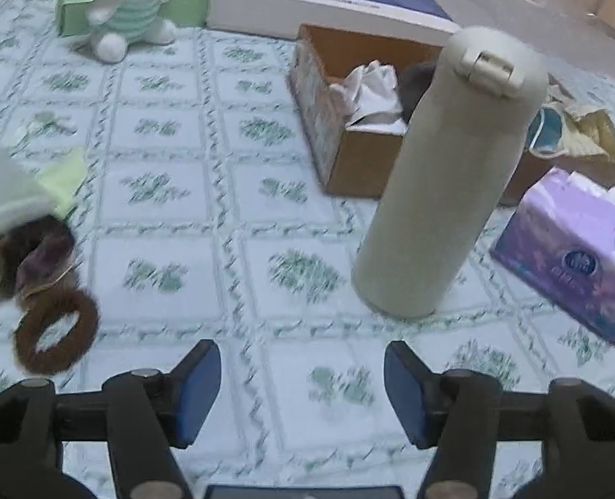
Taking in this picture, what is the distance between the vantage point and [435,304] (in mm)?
326

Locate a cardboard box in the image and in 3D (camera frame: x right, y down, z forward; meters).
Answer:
(326, 140), at (0.015, -0.088, 0.399)

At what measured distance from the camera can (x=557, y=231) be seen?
0.340m

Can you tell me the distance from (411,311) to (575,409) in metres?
0.245

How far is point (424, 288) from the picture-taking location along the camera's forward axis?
309 mm

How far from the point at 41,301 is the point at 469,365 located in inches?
10.28

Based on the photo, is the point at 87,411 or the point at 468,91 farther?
the point at 468,91

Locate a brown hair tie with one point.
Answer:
(58, 331)

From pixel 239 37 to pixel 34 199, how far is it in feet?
1.390

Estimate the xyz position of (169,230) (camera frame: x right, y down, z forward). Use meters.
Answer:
(-0.093, -0.013, 0.333)

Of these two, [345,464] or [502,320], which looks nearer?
[345,464]

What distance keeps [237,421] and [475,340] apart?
0.169m

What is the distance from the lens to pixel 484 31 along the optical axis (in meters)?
0.236

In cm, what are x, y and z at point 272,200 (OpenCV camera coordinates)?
(-2.6, -3.8, 38.0)

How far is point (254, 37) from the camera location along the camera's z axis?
0.605 meters

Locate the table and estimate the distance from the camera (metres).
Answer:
(211, 207), 0.358 metres

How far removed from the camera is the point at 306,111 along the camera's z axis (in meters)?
0.456

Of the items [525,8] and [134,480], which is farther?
[525,8]

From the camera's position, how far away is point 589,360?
1.056 ft

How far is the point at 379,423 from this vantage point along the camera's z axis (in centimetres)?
26.3
